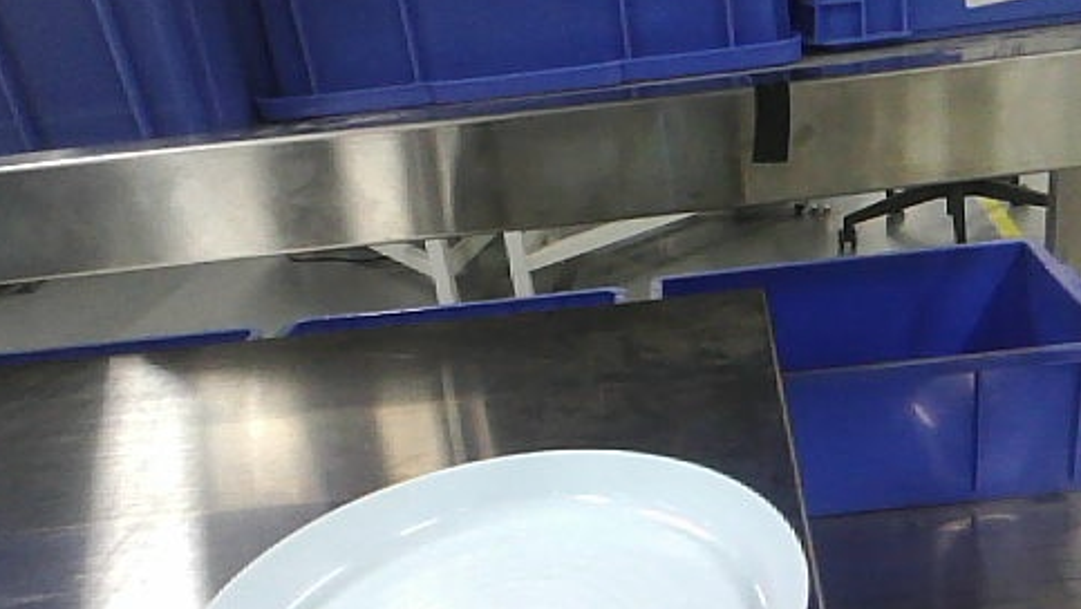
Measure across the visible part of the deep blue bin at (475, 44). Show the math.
Actual size ~ 31.7 cm
Edge pixels: (269, 44), (797, 44)
Apparent size = 797 - 269 = 528 px
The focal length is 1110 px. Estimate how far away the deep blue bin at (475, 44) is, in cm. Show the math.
Depth = focal length * actual size / apparent size = 1110 * 31.7 / 528 = 66.6 cm
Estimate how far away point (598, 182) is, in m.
0.579
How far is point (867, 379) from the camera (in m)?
1.127
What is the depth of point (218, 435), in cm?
51.0
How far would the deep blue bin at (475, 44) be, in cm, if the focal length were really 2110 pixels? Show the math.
Depth = focal length * actual size / apparent size = 2110 * 31.7 / 528 = 126.7 cm
